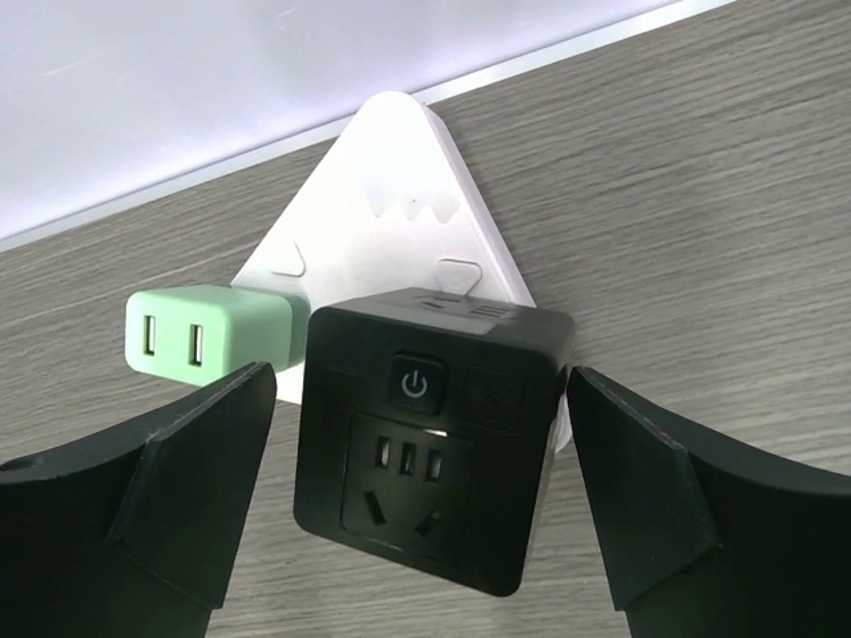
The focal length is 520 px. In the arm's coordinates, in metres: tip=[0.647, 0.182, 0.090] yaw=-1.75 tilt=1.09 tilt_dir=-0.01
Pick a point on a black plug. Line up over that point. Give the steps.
Black plug: at (435, 388)
Going straight down, the gripper lands at: (417, 381)
Gap right in the picture: about 0.015 m
Gap up in the picture: about -0.004 m
Picture right, in the arm's axes = (cos(yaw), sin(yaw)) = (cos(-1.75), sin(-1.75)) = (-0.178, -0.984)
Picture up, in the arm's axes = (-sin(yaw), cos(yaw)) = (0.984, -0.178)
Move = gap right * picture right + gap up * picture up = 0.015 * (-0.178, -0.984) + (-0.004) * (0.984, -0.178) = (-0.007, -0.014) m
Goal = tip + move = (0.647, 0.182) + (-0.007, -0.014) = (0.640, 0.168) m
Distance to move = sqrt((-0.007)^2 + (-0.014)^2) = 0.016 m
Lined up already (within 0.02 m)? 0.016 < 0.02, so yes
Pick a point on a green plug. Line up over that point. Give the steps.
Green plug: at (193, 335)
Going straight down, the gripper lands at: (417, 381)
Gap right in the picture: about -0.062 m
Gap up in the picture: about 0.012 m
Picture right, in the arm's axes = (cos(yaw), sin(yaw)) = (cos(-1.75), sin(-1.75)) = (-0.178, -0.984)
Picture up, in the arm's axes = (-sin(yaw), cos(yaw)) = (0.984, -0.178)
Move = gap right * picture right + gap up * picture up = -0.062 * (-0.178, -0.984) + 0.012 * (0.984, -0.178) = (0.023, 0.059) m
Goal = tip + move = (0.647, 0.182) + (0.023, 0.059) = (0.670, 0.241) m
Distance to move = sqrt(0.023^2 + 0.059^2) = 0.063 m
Lined up already (within 0.02 m)? 0.063 >= 0.02, so no
